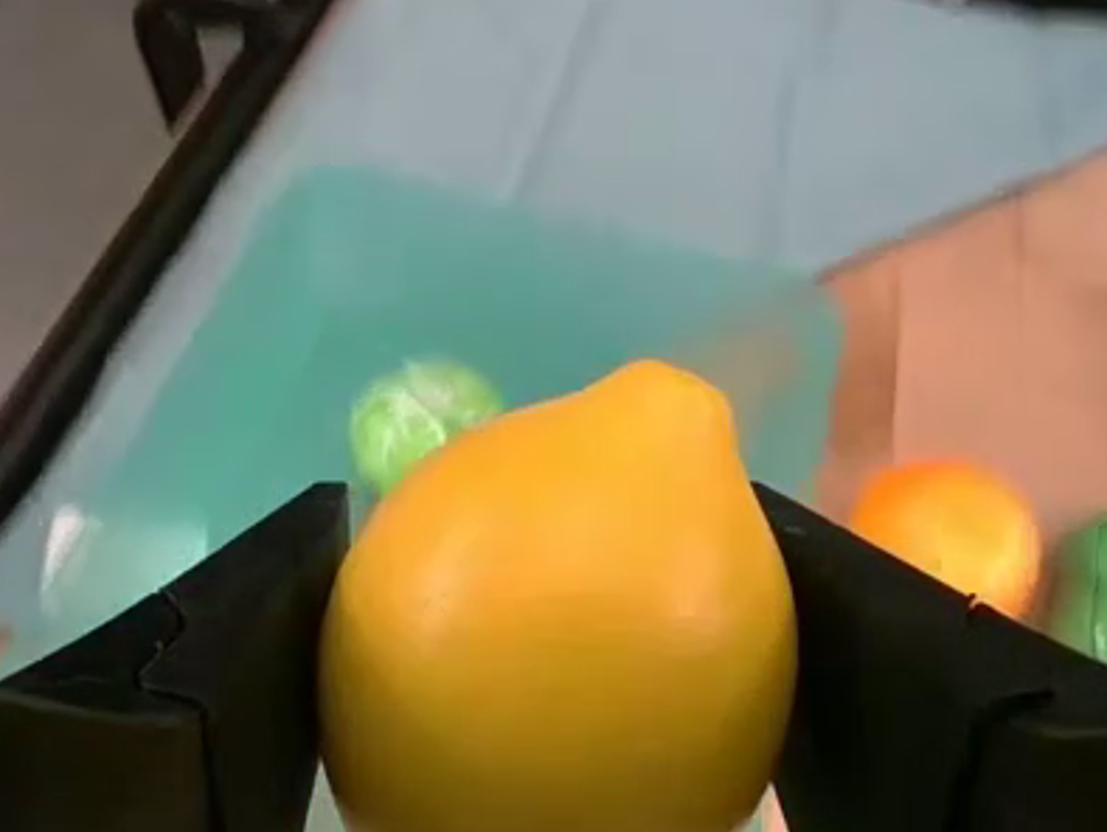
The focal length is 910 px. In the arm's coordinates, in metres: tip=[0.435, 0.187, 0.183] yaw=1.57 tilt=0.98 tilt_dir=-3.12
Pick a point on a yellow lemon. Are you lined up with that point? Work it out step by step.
Yellow lemon: pixel (563, 611)
Going straight down, the gripper lands at: (539, 524)
Offset right in the image ≈ -0.001 m
Offset up in the image ≈ -0.025 m
Image right, in the arm's axes = (cos(yaw), sin(yaw)) = (cos(1.57), sin(1.57)) = (0.001, 1.000)
Image up, in the arm's axes = (-sin(yaw), cos(yaw)) = (-1.000, 0.001)
Move = offset right × image right + offset up × image up = -0.001 × (0.001, 1.000) + (-0.025) × (-1.000, 0.001) = (0.025, -0.001) m
Goal = tip + move = (0.435, 0.187) + (0.025, -0.001) = (0.460, 0.186) m
Length of the move = √(0.025² + (-0.001)²) = 0.025 m
Lined up (within 0.02 m)? 0.025 ≥ 0.02, so no
